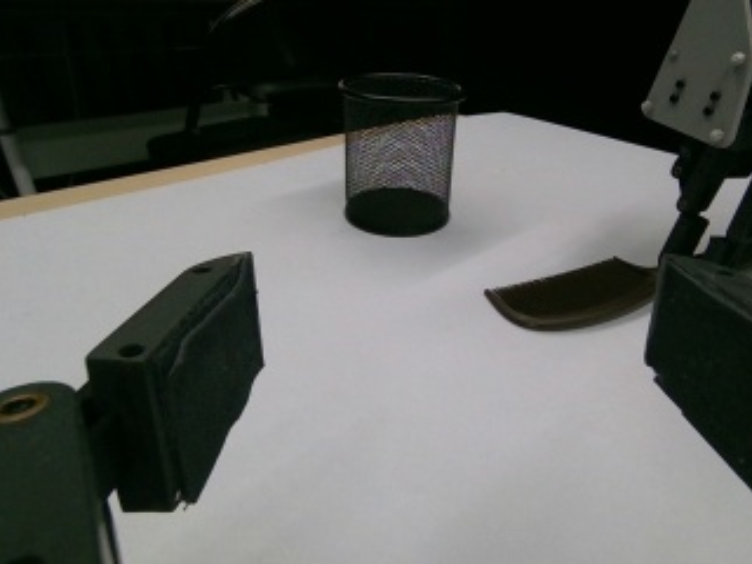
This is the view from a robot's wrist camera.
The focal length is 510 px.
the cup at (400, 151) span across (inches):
2.9
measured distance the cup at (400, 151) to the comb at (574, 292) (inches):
5.8
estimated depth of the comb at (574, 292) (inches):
12.4
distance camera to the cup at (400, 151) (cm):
34.3
